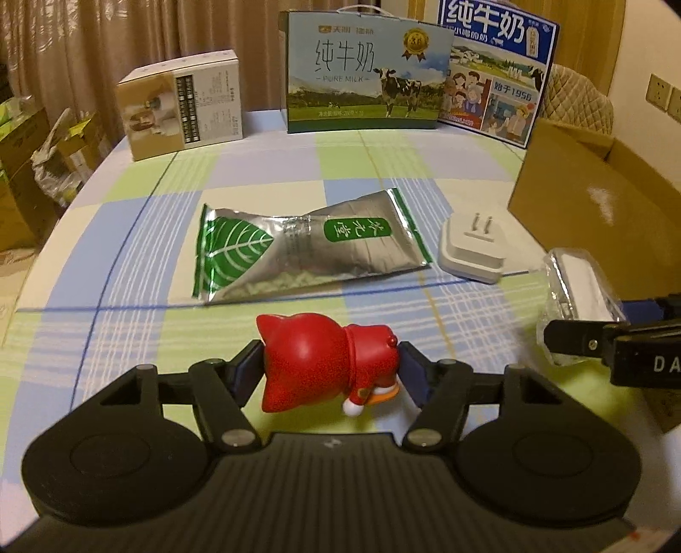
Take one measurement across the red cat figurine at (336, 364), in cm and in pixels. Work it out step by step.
Real span ≈ 6.0 cm
Edges: (265, 363), (398, 365)
Span in the image = √((398 - 265)² + (365 - 363)²) = 133 px
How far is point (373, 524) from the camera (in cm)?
3.9
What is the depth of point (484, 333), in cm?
23.1
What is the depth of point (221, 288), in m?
0.234
